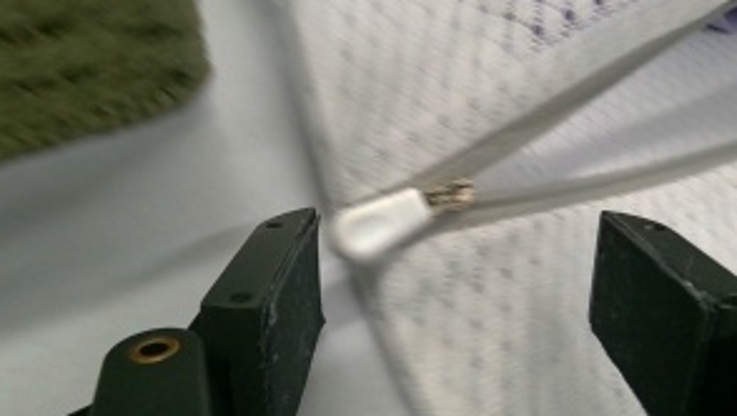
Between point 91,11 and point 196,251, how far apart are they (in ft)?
0.155

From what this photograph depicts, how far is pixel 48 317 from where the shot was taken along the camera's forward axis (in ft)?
0.340

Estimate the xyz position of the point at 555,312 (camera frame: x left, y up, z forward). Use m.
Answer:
(-0.040, -0.022, 0.112)

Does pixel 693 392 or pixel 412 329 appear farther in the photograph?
pixel 412 329

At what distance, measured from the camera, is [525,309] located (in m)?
0.115

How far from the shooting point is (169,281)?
0.361 feet

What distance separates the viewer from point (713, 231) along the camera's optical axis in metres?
0.128

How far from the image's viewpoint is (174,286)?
0.110m

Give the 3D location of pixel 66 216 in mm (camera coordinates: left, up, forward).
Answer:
(61, -2, 114)

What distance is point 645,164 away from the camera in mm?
136

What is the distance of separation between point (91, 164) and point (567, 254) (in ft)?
0.338

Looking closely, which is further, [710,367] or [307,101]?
[307,101]

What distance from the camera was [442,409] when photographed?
0.104 m

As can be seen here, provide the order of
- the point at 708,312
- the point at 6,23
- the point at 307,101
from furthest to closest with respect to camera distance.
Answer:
the point at 307,101 → the point at 6,23 → the point at 708,312

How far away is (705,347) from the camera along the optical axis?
0.205 feet

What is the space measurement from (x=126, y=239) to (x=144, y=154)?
2.1 cm

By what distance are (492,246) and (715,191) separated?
2.66 inches

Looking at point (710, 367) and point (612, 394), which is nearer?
point (710, 367)

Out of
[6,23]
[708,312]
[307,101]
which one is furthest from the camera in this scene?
[307,101]

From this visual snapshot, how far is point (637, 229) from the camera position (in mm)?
85

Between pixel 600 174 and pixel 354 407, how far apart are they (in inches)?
3.17

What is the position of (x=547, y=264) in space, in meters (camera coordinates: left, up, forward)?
(-0.039, -0.012, 0.115)
